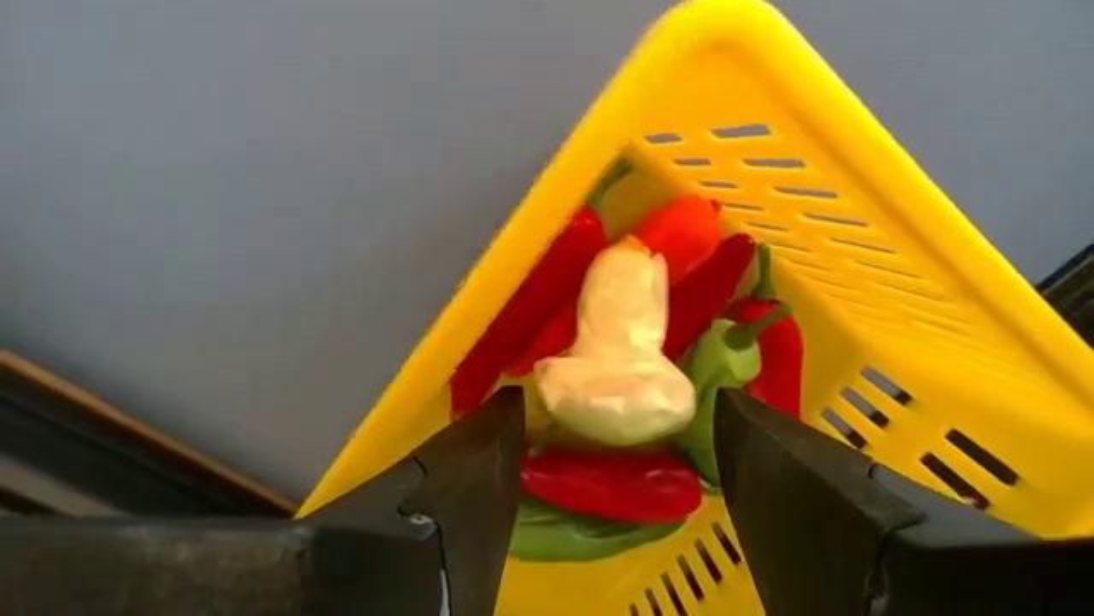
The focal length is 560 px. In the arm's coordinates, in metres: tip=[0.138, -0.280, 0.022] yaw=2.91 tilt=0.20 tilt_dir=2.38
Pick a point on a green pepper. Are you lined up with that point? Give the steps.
Green pepper: pixel (559, 536)
Spot straight below the gripper: (603, 409)
Error right in the picture ≈ -0.009 m
Error up in the picture ≈ -0.030 m
Picture right, in the arm's axes = (cos(yaw), sin(yaw)) = (cos(2.91), sin(2.91)) = (-0.973, 0.230)
Picture up, in the arm's axes = (-sin(yaw), cos(yaw)) = (-0.230, -0.973)
Move = error right × picture right + error up × picture up = -0.009 × (-0.973, 0.230) + (-0.030) × (-0.230, -0.973) = (0.016, 0.027) m
Goal = tip + move = (0.138, -0.280) + (0.016, 0.027) = (0.154, -0.253) m
Distance to move = √(0.016² + 0.027²) = 0.031 m
Lined up (within 0.02 m)? 0.031 ≥ 0.02, so no
